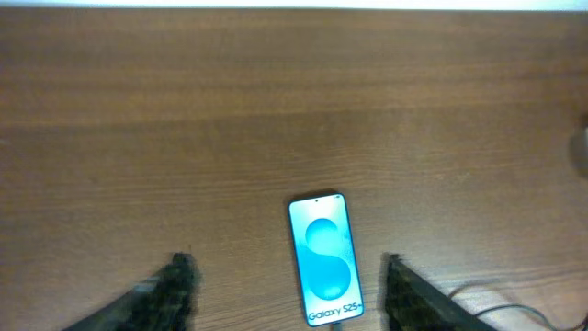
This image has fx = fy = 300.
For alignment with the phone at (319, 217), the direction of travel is right.
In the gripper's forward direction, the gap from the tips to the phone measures 10 inches.
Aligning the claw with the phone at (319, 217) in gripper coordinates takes 1 inch to the right and 6 inches down.
